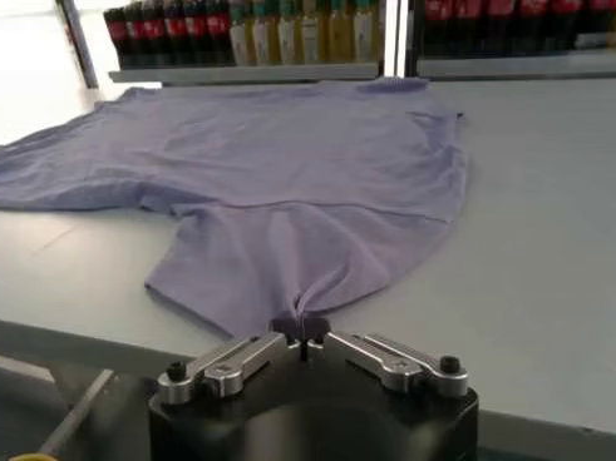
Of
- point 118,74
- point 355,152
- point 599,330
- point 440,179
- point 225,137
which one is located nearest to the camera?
point 599,330

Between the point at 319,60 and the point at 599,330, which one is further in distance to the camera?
the point at 319,60

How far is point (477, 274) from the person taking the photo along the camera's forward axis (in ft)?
0.886

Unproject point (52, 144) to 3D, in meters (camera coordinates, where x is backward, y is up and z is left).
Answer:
(-0.545, 0.116, 0.346)

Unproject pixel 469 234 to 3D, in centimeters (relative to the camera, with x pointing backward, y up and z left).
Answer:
(-30.9, -0.3, -11.8)

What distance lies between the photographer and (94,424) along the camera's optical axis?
0.988m

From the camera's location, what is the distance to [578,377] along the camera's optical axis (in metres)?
0.203

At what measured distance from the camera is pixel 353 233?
0.299 m

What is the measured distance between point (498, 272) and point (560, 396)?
0.300 feet

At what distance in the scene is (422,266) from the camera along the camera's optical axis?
28.0cm

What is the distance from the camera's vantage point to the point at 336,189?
1.202 feet

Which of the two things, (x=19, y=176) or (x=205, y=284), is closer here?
(x=205, y=284)

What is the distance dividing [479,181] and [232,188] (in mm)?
223

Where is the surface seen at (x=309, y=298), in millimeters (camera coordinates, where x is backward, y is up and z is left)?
(-247, -41, 0)

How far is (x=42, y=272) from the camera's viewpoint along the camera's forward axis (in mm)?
292

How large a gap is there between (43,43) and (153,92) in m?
1.933

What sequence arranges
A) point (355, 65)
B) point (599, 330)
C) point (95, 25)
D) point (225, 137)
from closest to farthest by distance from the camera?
point (599, 330), point (225, 137), point (355, 65), point (95, 25)

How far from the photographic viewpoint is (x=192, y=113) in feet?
1.995

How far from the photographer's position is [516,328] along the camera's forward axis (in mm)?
230

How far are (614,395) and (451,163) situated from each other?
0.783 ft

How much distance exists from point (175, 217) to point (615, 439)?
12.29 inches

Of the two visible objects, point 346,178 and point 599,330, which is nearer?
point 599,330

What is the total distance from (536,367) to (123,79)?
58.11 inches
